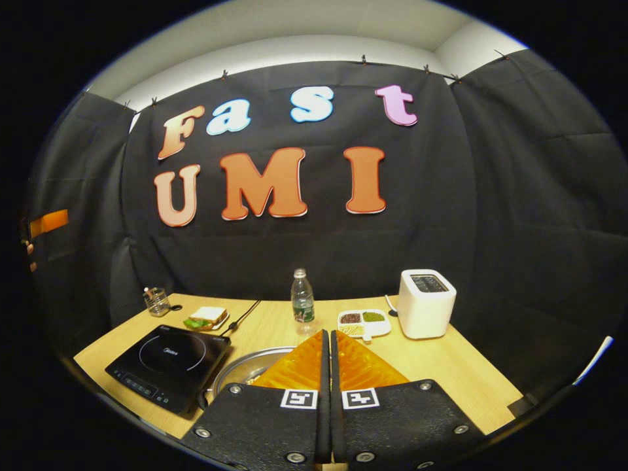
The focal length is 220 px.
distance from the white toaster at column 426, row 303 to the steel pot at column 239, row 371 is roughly 44.7 centimeters
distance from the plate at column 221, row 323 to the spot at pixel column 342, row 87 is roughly 117.7 centimeters
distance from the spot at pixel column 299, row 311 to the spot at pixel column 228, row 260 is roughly 48.1 centimeters
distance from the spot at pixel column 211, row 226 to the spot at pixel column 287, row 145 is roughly 49.7 centimeters
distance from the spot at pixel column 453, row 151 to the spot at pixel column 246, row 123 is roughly 94.1 centimeters
